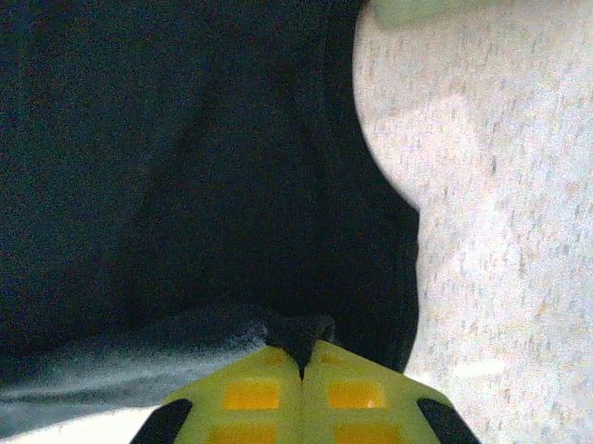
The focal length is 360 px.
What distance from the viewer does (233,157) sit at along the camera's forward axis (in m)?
0.262

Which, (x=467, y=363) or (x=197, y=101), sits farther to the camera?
(x=197, y=101)

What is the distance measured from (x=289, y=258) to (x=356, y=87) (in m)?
0.125

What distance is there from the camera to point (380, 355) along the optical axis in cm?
24.0

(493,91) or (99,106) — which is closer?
(493,91)

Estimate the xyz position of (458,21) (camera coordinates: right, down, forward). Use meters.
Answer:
(0.101, -0.128, 0.226)

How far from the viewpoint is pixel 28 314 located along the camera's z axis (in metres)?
0.293

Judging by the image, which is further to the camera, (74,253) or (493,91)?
(74,253)

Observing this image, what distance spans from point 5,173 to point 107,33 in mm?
144

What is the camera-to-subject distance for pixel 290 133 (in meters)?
0.252

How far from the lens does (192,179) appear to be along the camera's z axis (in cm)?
27.1

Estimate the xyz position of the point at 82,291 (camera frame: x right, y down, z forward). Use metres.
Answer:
(-0.171, 0.053, 0.285)

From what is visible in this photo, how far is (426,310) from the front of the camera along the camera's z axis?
0.778 feet

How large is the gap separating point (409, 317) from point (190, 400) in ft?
0.649

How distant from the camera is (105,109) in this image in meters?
0.285

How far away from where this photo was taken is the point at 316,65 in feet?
0.808

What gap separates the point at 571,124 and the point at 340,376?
228mm

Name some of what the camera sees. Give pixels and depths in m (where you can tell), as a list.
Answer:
- basket [417,9]
- black fabric [185,138]: 0.268 m
